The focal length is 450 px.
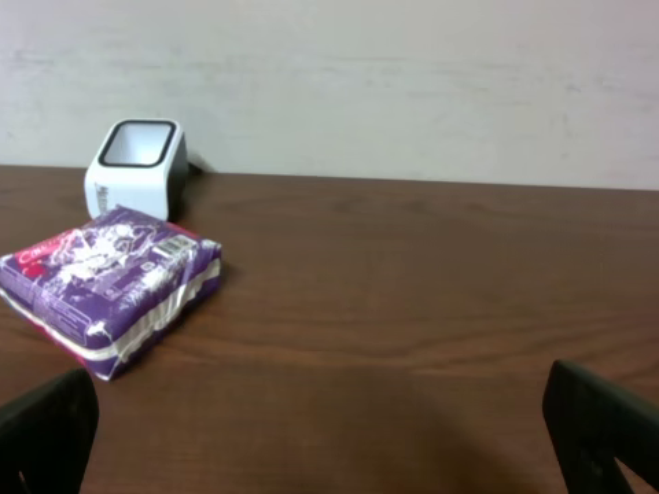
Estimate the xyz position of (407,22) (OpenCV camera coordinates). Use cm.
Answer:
(8.9, -25.7, 51.0)

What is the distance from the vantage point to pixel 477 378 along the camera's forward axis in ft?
1.035

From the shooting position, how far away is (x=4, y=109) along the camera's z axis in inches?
22.42

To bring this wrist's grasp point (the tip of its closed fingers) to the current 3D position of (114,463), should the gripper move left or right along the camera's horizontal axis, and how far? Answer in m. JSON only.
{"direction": "left", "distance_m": 0.119}

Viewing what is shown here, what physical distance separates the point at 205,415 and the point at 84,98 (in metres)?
0.475

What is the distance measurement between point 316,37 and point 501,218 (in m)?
0.303

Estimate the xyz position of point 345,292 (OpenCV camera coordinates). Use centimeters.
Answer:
(1.4, 4.0, 39.3)

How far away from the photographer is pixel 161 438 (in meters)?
0.263

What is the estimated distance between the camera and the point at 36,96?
56.0 cm

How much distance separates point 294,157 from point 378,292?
0.273 m

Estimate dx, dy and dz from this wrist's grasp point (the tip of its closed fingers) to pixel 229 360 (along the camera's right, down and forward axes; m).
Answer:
(-0.068, 0.047, 0.225)

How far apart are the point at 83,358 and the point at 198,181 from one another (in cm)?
33.7

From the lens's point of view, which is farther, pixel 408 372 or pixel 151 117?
pixel 151 117

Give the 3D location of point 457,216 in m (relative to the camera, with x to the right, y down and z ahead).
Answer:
(0.150, -0.036, 0.526)

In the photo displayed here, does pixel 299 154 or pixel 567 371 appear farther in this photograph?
pixel 299 154

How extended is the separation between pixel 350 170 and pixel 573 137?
28.7cm

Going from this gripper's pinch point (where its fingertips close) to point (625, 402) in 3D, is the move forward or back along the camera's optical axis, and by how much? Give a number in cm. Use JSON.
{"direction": "back", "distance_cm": 2.0}

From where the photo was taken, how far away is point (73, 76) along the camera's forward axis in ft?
1.793

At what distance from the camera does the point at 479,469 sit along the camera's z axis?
256 mm

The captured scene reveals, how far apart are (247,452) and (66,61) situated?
0.528 m

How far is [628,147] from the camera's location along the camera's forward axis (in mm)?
584

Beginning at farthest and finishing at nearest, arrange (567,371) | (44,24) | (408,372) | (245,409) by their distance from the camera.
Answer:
(44,24) > (408,372) > (245,409) > (567,371)

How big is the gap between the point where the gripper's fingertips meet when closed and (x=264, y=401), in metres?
0.210

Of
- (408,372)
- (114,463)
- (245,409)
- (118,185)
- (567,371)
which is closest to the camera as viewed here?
(567,371)

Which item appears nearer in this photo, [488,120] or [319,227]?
[319,227]

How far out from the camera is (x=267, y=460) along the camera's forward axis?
0.255 metres

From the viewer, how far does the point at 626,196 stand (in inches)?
23.15
